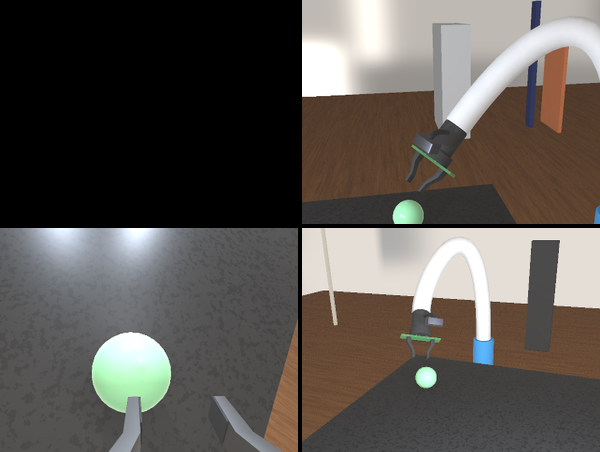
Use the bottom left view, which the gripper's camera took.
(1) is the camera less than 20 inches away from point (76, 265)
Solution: Yes.
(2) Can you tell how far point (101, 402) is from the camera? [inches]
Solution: 6.9
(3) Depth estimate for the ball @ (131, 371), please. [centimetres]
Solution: 12.8
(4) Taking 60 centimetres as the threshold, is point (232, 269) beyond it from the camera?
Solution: No.
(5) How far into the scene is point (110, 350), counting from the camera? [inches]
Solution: 5.4
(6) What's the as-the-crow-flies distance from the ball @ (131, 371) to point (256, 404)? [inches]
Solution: 6.9
